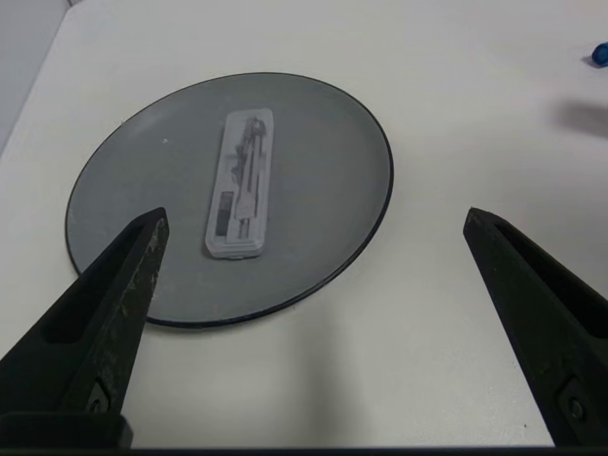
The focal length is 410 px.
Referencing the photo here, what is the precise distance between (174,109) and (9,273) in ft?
0.574

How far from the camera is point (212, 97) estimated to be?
1.104ft

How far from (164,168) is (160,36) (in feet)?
0.751

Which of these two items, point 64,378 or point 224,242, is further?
point 224,242

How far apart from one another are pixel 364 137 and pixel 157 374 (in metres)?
0.201

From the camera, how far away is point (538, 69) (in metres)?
0.334

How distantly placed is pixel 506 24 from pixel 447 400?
1.108 ft

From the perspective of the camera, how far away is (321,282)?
0.225 m

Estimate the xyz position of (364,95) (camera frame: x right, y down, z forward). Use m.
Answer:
(0.050, -0.110, 0.342)

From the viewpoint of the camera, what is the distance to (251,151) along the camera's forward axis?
11.95 inches

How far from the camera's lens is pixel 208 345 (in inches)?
9.07

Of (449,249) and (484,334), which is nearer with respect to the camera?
(484,334)

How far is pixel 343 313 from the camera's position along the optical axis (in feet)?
0.761

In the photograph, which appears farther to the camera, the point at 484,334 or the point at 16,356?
the point at 484,334

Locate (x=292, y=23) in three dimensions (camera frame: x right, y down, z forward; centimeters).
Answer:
(-1.2, -21.5, 42.6)

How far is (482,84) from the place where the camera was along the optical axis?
0.331 meters

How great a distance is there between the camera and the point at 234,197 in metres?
0.275

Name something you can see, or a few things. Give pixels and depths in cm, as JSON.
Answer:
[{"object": "gray plate", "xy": [321, 189], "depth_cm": 27.5}, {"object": "translucent tool case", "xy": [240, 183], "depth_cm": 28.5}]
